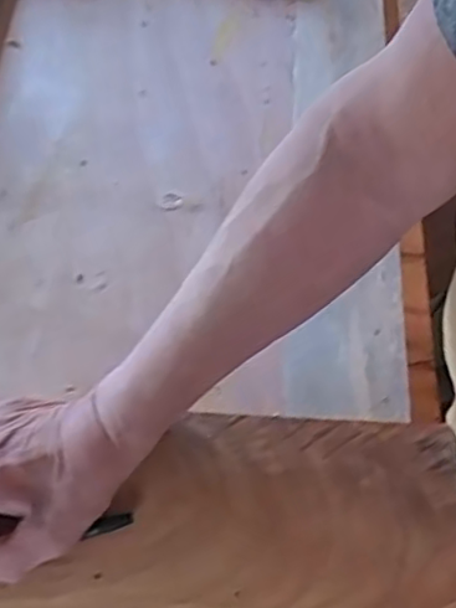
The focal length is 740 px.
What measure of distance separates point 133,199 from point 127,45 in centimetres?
19.0

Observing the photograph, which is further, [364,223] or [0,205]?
[0,205]

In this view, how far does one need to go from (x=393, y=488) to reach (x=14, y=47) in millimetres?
530

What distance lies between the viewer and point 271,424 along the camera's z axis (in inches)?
20.75

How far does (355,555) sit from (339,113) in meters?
0.279

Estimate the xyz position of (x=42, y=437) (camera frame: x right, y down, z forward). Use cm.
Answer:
(-11.2, 8.1, 46.2)

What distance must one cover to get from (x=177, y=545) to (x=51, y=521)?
0.275 ft

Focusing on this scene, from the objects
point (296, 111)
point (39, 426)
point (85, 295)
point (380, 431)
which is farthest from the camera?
point (296, 111)

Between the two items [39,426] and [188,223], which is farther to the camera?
[188,223]

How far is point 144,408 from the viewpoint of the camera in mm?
451

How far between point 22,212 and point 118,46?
0.693ft

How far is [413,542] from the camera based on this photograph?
0.486 metres

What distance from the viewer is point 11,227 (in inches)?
24.23

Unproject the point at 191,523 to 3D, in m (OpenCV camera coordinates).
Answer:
(-0.023, 0.141, 0.491)

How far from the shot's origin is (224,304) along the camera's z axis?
0.433 metres

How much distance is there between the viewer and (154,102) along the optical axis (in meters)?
0.689

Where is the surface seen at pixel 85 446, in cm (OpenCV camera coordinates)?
(-8.6, 8.5, 45.5)

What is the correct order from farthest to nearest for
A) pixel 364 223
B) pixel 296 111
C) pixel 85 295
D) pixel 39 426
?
pixel 296 111 → pixel 85 295 → pixel 39 426 → pixel 364 223

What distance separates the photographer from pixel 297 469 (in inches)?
20.14

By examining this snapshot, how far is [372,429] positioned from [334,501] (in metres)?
0.058

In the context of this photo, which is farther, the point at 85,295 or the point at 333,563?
the point at 85,295

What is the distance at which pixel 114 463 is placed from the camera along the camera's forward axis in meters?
0.460

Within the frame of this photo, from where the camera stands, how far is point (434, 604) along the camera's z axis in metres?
0.470
